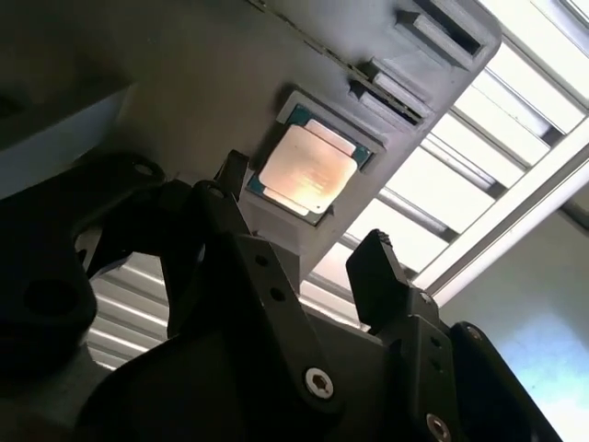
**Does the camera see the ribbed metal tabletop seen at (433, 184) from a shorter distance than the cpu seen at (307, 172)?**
No

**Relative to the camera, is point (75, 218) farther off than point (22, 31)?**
No

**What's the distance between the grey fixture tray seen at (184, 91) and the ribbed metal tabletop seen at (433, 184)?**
Approx. 15.2 cm

